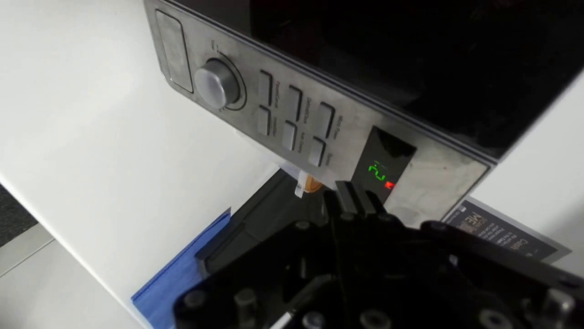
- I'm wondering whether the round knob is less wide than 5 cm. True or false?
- true
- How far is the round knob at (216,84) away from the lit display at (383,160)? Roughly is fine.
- 12 cm
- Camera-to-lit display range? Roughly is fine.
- 18 cm
